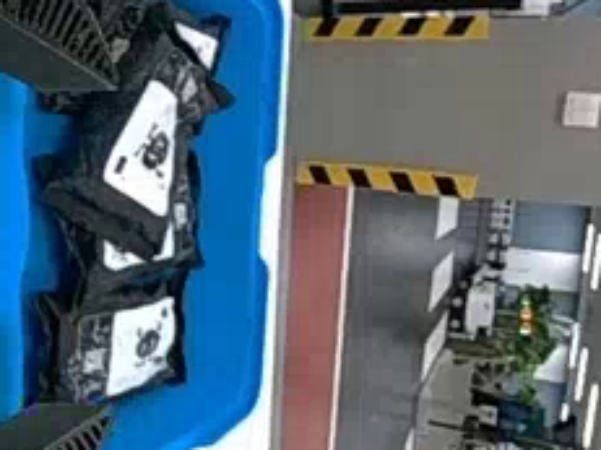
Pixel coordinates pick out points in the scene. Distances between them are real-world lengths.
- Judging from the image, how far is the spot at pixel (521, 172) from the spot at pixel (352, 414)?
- 2.500m
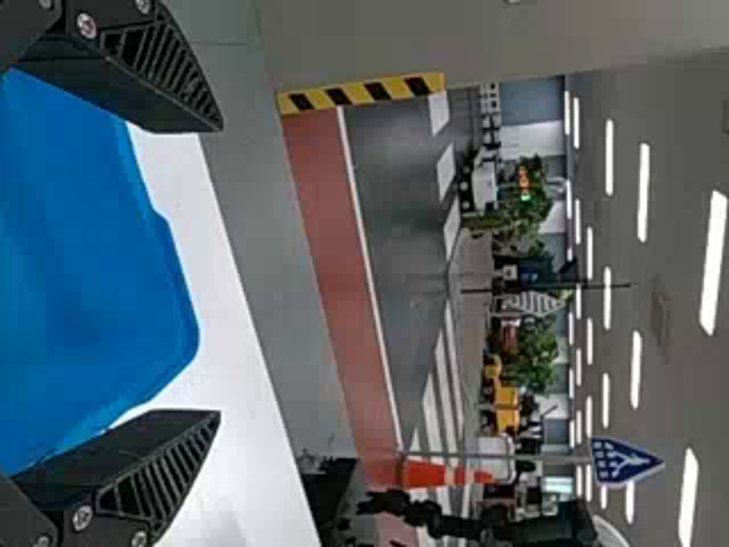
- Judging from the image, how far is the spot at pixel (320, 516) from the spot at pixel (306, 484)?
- 0.201m
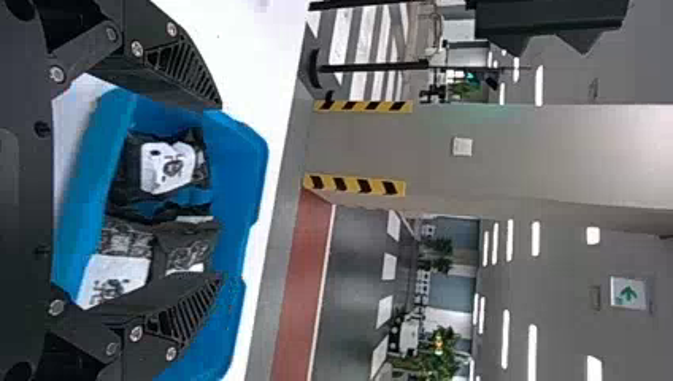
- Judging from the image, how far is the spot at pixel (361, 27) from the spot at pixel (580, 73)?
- 3.021m
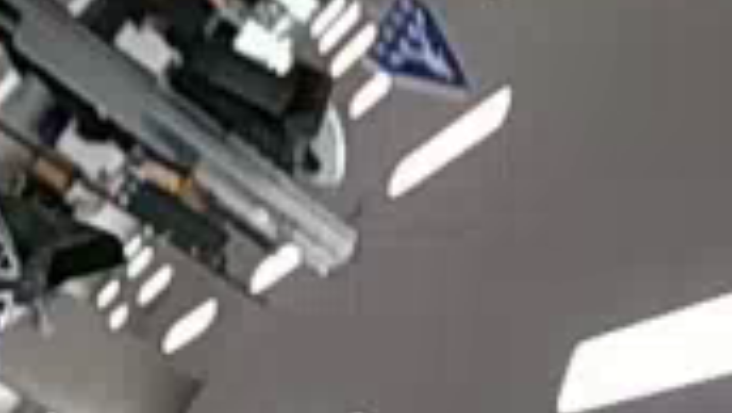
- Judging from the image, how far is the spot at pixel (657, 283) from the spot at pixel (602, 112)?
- 1.493m
